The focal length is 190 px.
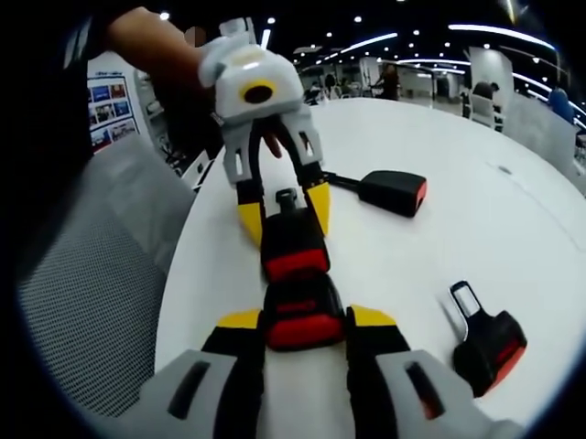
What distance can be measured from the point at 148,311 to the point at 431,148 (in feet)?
1.79

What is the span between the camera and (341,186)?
0.824 ft

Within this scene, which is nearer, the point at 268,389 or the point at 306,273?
the point at 268,389

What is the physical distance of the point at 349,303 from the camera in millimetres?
129

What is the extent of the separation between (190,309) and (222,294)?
35 mm

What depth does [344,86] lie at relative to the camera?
4.26 m

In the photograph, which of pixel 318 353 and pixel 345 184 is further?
pixel 345 184

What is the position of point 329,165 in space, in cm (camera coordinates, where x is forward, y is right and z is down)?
(30.9, 4.9, -9.8)

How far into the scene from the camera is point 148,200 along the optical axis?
228 millimetres

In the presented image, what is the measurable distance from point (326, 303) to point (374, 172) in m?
0.17

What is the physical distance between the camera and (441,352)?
0.260 feet

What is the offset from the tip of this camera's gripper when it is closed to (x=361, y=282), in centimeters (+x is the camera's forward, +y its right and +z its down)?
(1.4, 4.3, -1.8)

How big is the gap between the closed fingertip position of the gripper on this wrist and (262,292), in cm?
4.3

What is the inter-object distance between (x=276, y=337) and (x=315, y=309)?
0.03m

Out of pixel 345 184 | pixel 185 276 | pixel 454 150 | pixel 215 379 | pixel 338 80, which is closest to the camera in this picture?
pixel 215 379

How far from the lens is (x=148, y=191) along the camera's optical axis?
233 mm

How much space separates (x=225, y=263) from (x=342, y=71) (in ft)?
21.57

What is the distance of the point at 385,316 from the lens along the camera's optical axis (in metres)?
0.09

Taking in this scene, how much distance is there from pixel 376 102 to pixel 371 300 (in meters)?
1.28

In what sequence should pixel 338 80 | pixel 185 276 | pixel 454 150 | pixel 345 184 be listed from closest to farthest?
1. pixel 185 276
2. pixel 345 184
3. pixel 454 150
4. pixel 338 80

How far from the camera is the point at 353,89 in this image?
13.909 feet

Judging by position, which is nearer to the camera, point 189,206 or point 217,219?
point 217,219

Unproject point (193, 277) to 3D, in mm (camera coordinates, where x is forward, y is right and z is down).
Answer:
(175, -111, 55)

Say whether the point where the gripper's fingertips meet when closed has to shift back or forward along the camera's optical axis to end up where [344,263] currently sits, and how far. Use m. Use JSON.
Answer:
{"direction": "forward", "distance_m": 0.031}

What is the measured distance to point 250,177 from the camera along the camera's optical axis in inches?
6.78

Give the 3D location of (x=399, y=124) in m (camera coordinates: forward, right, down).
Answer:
(0.489, 0.314, -0.315)

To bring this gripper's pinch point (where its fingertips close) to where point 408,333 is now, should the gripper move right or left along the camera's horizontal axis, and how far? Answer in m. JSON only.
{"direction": "right", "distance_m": 0.069}
